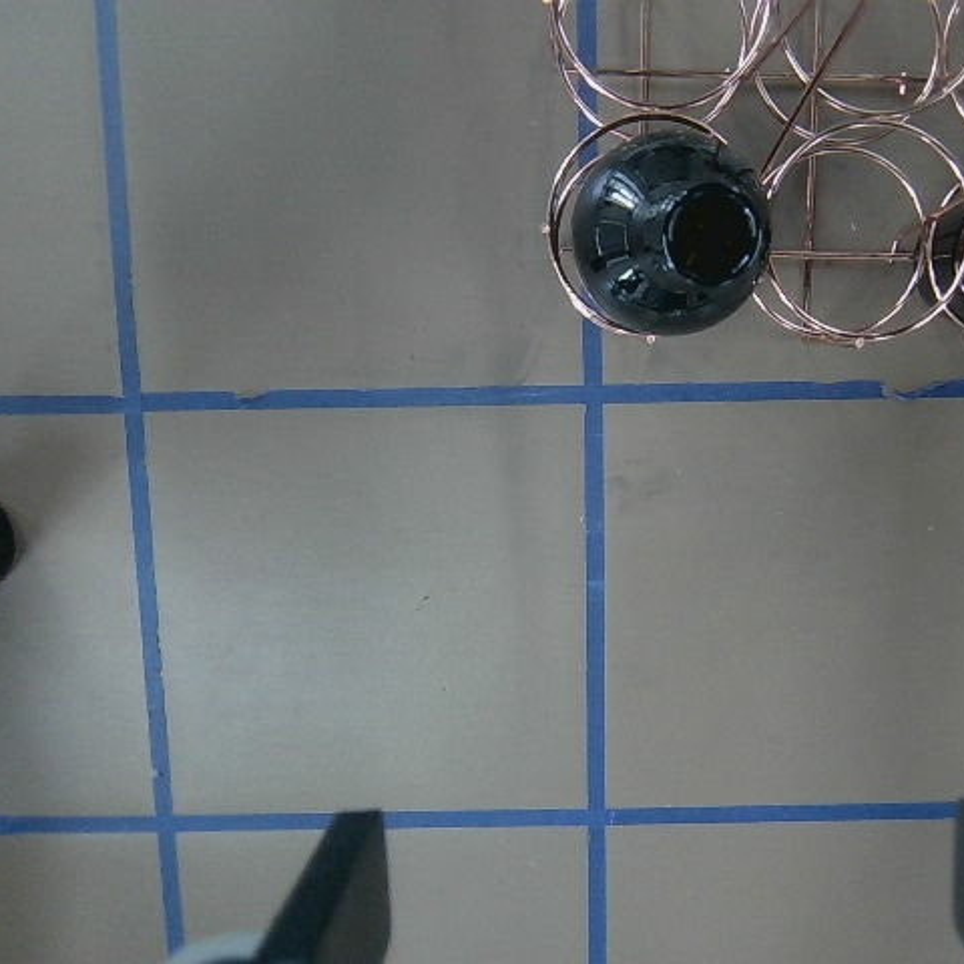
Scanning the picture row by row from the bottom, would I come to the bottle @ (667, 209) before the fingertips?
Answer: no
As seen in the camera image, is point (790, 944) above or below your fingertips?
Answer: below
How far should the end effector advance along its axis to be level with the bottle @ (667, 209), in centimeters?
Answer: 8.8
